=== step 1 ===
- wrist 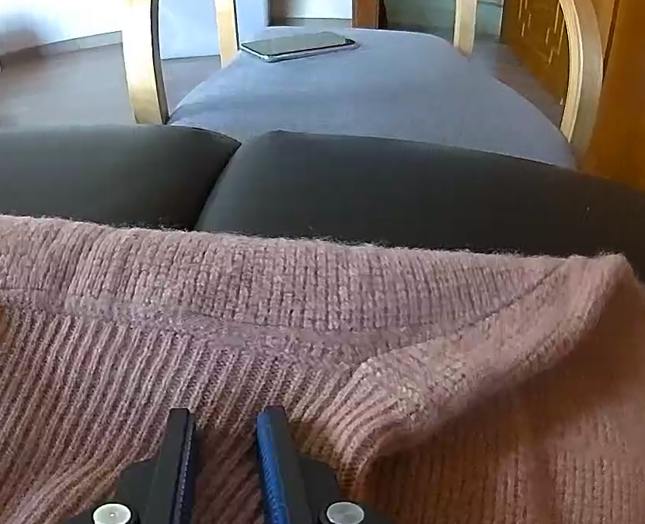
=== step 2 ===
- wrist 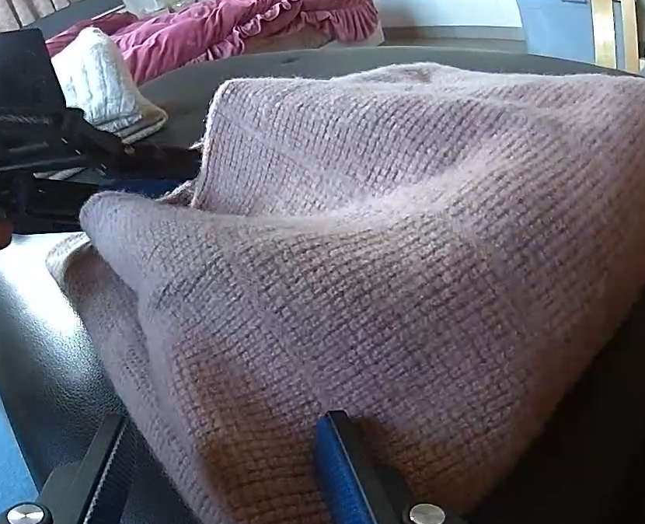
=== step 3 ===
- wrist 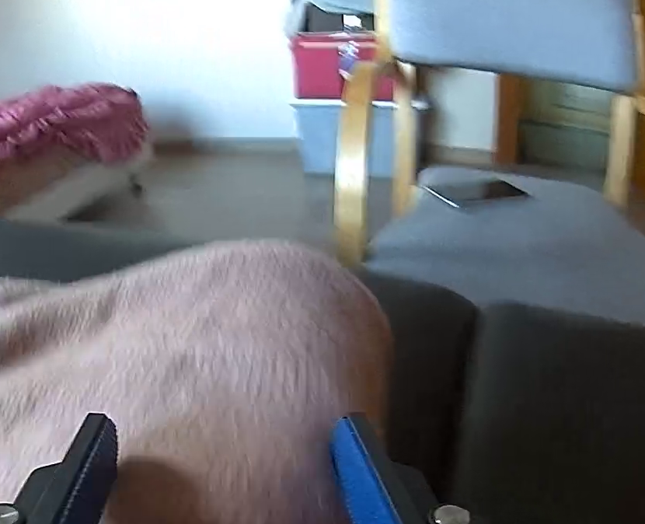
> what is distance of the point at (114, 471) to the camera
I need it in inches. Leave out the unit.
4.1
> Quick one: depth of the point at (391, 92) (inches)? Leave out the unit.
76.7
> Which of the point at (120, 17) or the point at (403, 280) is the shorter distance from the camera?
point at (403, 280)
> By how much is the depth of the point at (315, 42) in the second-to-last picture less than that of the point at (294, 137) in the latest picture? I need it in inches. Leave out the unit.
34.2
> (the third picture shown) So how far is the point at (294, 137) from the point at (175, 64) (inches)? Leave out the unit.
31.5
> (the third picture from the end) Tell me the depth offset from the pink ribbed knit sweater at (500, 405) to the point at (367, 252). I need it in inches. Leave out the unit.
1.1
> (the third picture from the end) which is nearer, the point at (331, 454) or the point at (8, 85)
point at (331, 454)
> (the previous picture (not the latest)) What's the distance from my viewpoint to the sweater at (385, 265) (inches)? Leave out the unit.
4.9
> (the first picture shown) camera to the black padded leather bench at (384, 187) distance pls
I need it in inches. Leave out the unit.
9.3
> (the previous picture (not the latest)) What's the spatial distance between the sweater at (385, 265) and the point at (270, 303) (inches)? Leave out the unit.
1.3
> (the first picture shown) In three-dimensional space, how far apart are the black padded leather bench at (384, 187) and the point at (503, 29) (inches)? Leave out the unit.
106.5
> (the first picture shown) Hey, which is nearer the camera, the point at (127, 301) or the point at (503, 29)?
point at (127, 301)
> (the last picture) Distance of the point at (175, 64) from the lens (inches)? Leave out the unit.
96.8
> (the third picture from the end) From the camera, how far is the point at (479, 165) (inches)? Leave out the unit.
10.2
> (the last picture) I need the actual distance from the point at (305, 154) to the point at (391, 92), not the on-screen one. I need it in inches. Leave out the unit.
19.6
